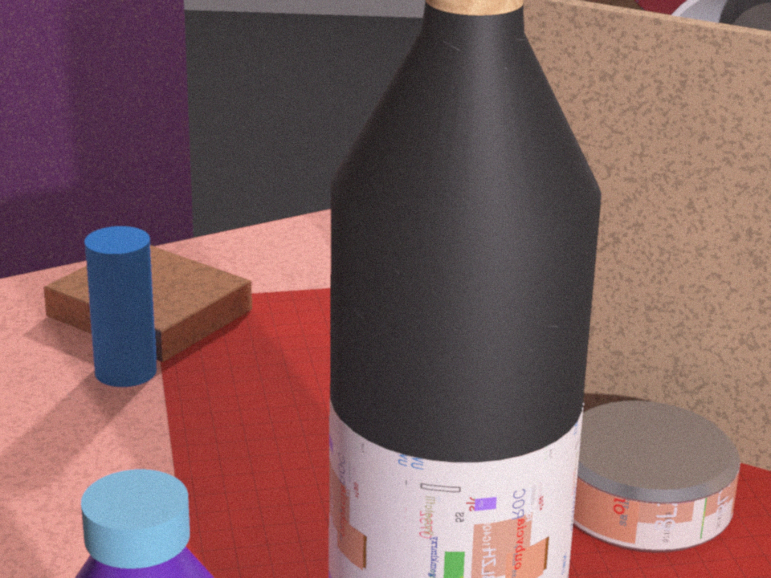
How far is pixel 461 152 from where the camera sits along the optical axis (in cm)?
47.6

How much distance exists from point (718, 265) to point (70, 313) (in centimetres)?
37.0

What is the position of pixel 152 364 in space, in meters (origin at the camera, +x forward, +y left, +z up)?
(0.857, 0.126, -0.041)

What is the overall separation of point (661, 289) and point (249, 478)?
222 mm

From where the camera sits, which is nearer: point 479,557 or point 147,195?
point 479,557

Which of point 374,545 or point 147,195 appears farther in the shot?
point 147,195

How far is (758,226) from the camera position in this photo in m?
0.740

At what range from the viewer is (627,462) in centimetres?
73.0

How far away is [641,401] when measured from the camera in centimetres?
77.9

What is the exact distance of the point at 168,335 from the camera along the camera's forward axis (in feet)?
2.856

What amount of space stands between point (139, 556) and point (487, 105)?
6.58 inches

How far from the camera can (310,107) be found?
357.1 cm

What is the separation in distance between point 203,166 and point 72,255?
120.0cm

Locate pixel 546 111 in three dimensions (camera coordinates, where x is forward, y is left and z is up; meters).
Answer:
(0.488, -0.050, 0.054)

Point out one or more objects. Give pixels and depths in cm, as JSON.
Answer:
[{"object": "can", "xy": [654, 477], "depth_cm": 72.0}]

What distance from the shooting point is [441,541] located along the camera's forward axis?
1.724ft

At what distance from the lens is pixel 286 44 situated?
156.07 inches

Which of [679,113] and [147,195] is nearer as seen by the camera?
[679,113]
